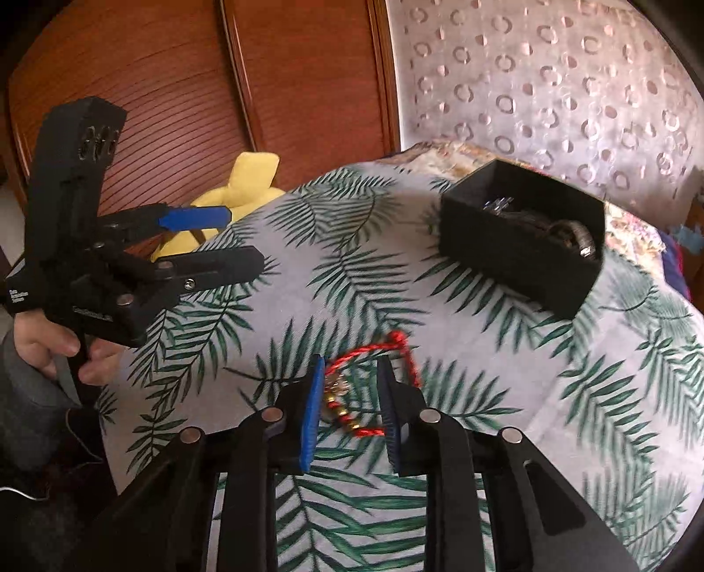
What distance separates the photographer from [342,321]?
186 millimetres

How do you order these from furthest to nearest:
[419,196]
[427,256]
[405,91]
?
1. [405,91]
2. [419,196]
3. [427,256]

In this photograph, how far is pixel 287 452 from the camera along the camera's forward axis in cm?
6.7

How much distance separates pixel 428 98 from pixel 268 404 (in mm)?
2309

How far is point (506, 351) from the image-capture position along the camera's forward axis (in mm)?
149

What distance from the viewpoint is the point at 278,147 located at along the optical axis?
31.88 inches

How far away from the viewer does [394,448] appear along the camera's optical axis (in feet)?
0.23

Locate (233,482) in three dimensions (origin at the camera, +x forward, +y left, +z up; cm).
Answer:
(5.1, 2.9, -4.6)

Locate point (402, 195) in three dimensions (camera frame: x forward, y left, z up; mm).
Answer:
(304, -61, 121)

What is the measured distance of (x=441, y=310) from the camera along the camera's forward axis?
18.0 centimetres

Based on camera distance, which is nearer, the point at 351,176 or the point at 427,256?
the point at 427,256

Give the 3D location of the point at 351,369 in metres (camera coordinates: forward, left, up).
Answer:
(0.159, 0.000, -0.044)

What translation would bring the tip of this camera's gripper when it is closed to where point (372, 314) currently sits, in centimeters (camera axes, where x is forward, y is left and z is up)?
(5.8, -1.3, 2.4)

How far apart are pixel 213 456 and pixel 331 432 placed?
81mm

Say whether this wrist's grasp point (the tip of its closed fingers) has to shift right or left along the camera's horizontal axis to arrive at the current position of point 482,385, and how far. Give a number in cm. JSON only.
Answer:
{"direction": "right", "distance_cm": 7.5}

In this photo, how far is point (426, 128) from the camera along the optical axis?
1.86m

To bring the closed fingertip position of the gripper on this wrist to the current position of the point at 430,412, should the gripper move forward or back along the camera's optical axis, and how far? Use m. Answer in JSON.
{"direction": "back", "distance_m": 0.052}

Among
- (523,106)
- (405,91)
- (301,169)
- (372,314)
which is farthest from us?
(405,91)

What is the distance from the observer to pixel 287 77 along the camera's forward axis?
680 mm

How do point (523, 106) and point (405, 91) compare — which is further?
point (405, 91)

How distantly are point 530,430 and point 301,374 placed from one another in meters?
0.14

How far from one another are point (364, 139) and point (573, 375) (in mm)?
1238

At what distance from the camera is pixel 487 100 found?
53.91 inches

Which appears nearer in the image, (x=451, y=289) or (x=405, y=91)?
(x=451, y=289)

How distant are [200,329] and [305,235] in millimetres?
139

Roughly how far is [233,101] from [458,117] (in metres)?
1.72

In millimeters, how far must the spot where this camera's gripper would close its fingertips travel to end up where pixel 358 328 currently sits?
53
